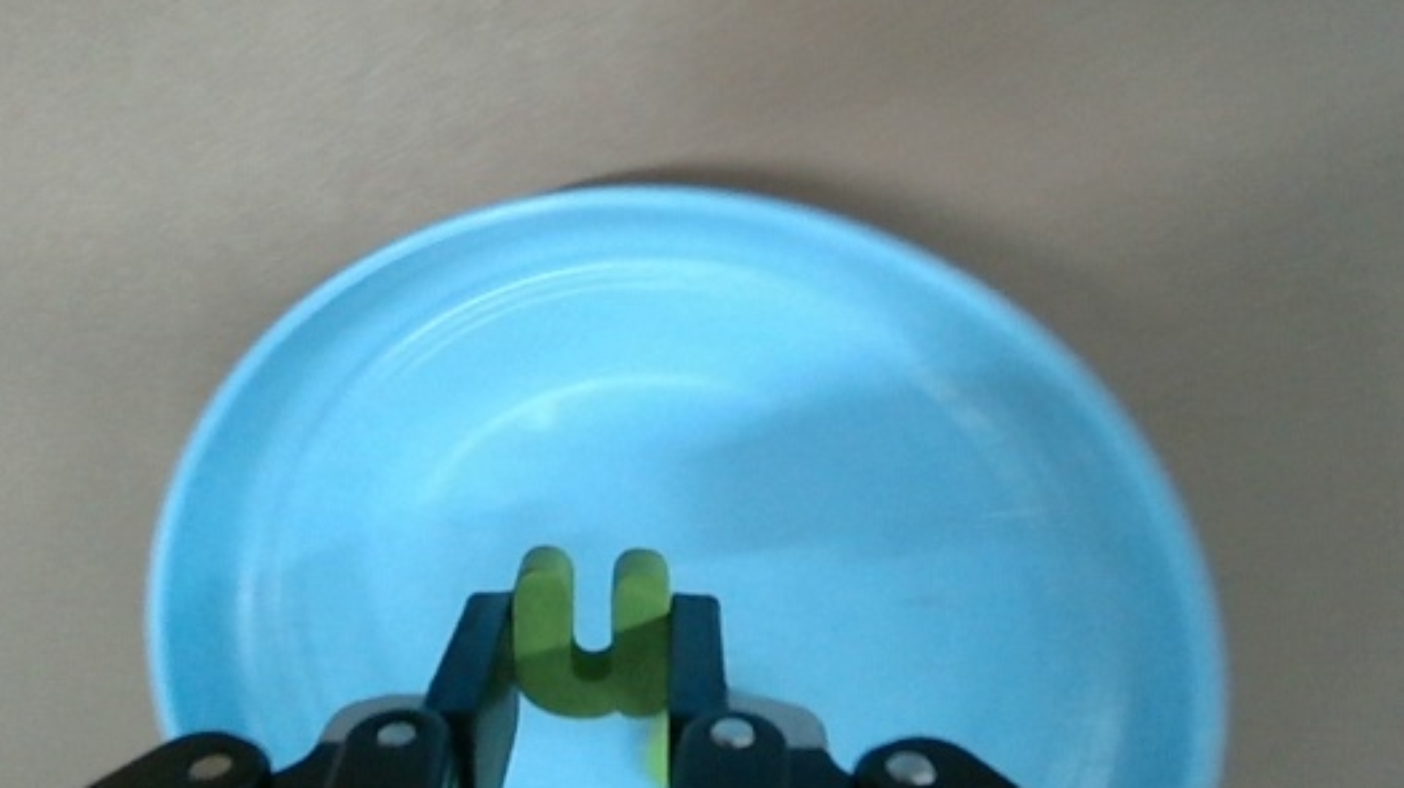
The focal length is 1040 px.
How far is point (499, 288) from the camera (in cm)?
19.3
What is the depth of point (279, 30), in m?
0.199
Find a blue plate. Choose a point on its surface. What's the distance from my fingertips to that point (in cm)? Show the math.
Where the fingertips would meet: at (589, 693), depth ≈ 16.4 cm
Blue plate: at (756, 389), depth ≈ 19.9 cm
Forward = object depth − fingertip depth = 19.9 − 16.4 = 3.5 cm
Right of the fingertips ≈ 3.0 cm
Down from the fingertips ≈ -4.5 cm
Distance = √(forward² + right² + down²) = √(3.5² + 3.0² + (-4.5)²) = 6.4 cm
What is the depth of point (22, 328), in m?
0.221
